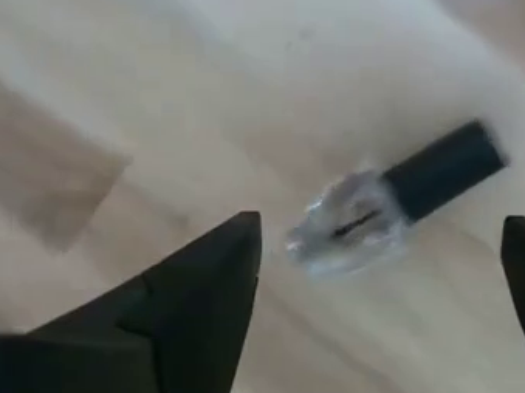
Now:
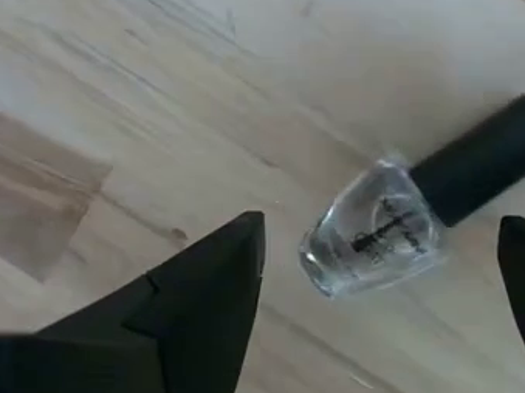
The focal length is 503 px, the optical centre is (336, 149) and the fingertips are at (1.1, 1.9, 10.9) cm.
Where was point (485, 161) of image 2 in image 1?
[442, 170]
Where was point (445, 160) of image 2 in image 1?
[410, 168]
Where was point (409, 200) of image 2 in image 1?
[379, 200]
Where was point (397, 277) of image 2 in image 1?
[365, 263]
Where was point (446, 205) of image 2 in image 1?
[412, 203]
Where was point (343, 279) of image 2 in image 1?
[319, 265]
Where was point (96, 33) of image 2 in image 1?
[124, 43]
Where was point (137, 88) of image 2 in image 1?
[156, 93]
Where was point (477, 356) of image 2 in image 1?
[435, 335]
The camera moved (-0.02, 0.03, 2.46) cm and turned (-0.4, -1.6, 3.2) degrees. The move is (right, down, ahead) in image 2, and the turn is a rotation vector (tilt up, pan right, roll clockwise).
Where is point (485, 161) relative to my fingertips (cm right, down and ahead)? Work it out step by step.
Same point in image 1: (442, 170)
Lens distortion: small
Corrected for the turn = (442, 170) rotated by (0.4, 1.6, -3.2) degrees = (458, 160)
Disparity in x = 458 - 485 = -27 px
Pixels from centre = 458 - 336 = 122 px
Depth = (focal length * move right - pixels from centre * move ahead) / disparity = (503 * (-0.02) - 122 * 2.46) / (-27) = (-10.06 - 300.12) / (-27) = -310.18 / (-27) = 11.5 cm
Right of the camera = (x - centre x) * depth / focal length = (485 - 336) * 11.5 / 503 = 3.4 cm
Down from the camera = (y - centre y) * depth / focal length = (161 - 149) * 11.5 / 503 = 0.3 cm
Offset = (right, down, depth) - fingertips = (3.4, 0.3, 11.5) - (1.1, 1.9, 10.9) = (2.3, -1.6, 0.6) cm
Between the fingers? maybe
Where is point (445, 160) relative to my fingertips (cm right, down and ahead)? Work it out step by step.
Same point in image 1: (410, 168)
Lens distortion: small
Corrected for the turn = (410, 168) rotated by (0.4, 1.6, -3.2) degrees = (425, 160)
Disparity in x = 425 - 445 = -20 px
Pixels from centre = 425 - 336 = 89 px
Depth = (focal length * move right - pixels from centre * move ahead) / disparity = (503 * (-0.02) - 89 * 2.46) / (-20) = (-10.06 - 218.94) / (-20) = -229 / (-20) = 11.4 cm
Right of the camera = (x - centre x) * depth / focal length = (445 - 336) * 11.4 / 503 = 2.5 cm
Down from the camera = (y - centre y) * depth / focal length = (160 - 149) * 11.4 / 503 = 0.2 cm
Offset = (right, down, depth) - fingertips = (2.5, 0.2, 11.4) - (1.1, 1.9, 10.9) = (1.4, -1.7, 0.5) cm
Between the fingers? maybe
